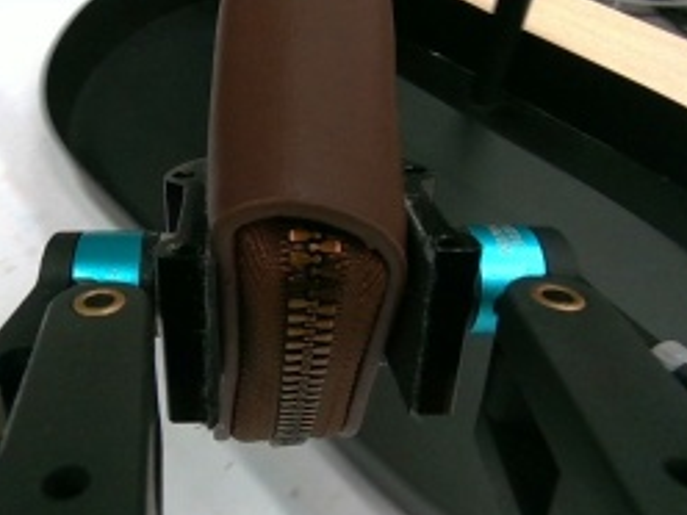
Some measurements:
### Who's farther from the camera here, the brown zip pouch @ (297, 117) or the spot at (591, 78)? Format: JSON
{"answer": "spot at (591, 78)"}

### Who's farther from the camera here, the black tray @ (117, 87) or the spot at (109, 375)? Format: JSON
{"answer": "black tray @ (117, 87)"}

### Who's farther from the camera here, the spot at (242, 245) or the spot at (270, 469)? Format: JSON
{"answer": "spot at (270, 469)"}

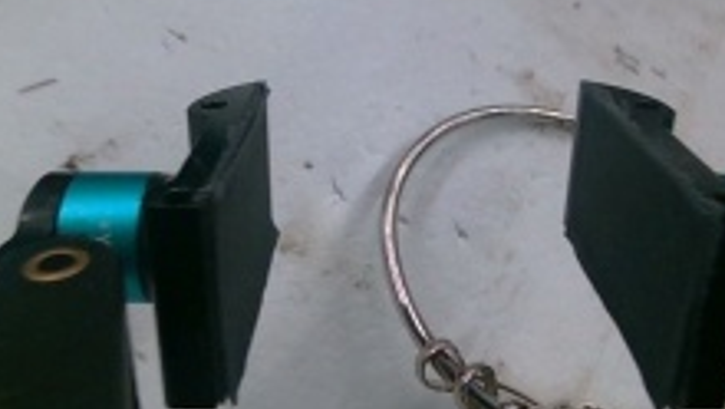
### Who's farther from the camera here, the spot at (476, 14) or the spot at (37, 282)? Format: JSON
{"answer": "spot at (476, 14)"}

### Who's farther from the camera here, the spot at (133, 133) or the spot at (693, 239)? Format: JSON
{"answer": "spot at (133, 133)"}

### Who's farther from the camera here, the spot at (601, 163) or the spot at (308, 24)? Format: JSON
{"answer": "spot at (308, 24)"}

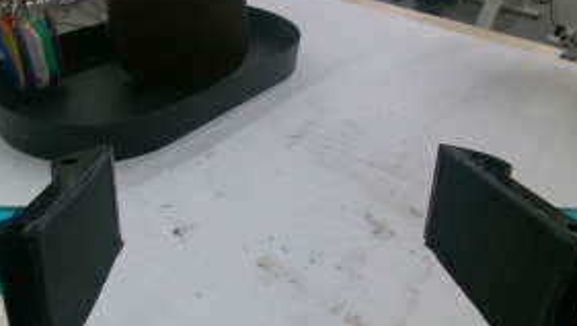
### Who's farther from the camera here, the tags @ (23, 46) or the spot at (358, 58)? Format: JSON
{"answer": "spot at (358, 58)"}

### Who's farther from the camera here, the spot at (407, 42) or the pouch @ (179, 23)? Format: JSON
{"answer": "spot at (407, 42)"}

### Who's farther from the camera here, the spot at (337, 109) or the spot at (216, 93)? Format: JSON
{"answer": "spot at (337, 109)"}

